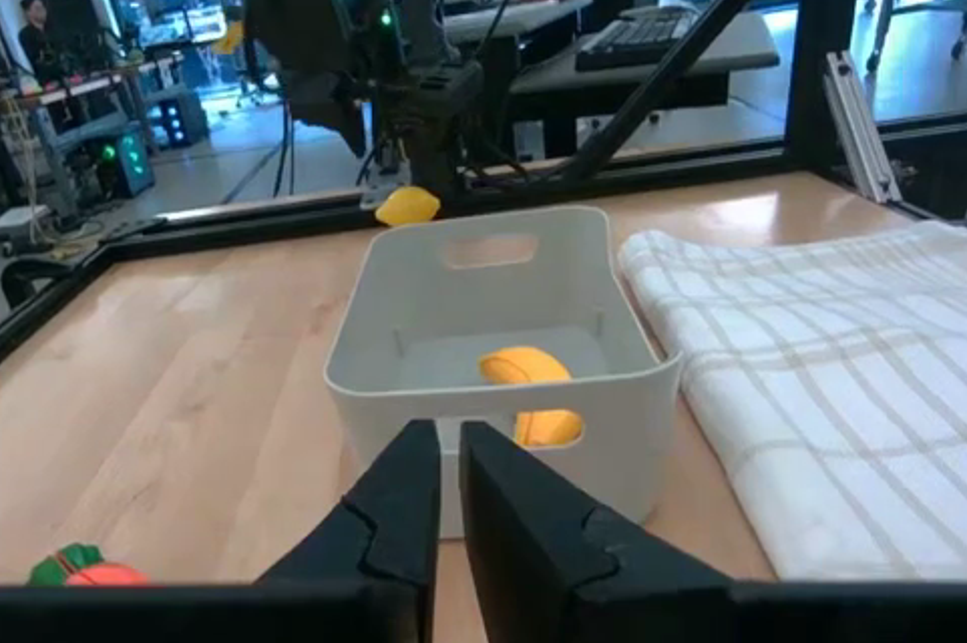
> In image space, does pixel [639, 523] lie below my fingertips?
Yes
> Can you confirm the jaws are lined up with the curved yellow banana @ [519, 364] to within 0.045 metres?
No
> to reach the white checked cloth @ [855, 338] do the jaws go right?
Yes
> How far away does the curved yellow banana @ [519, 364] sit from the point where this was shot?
0.337 metres
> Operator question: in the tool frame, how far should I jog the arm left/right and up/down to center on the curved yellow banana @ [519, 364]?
0.054 metres to the right, then 0.071 metres down
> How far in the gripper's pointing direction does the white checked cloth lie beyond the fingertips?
0.214 metres
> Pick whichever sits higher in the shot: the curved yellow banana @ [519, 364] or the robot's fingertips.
The curved yellow banana @ [519, 364]
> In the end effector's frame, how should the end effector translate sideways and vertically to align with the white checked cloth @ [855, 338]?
0.224 metres to the right, then 0.055 metres down
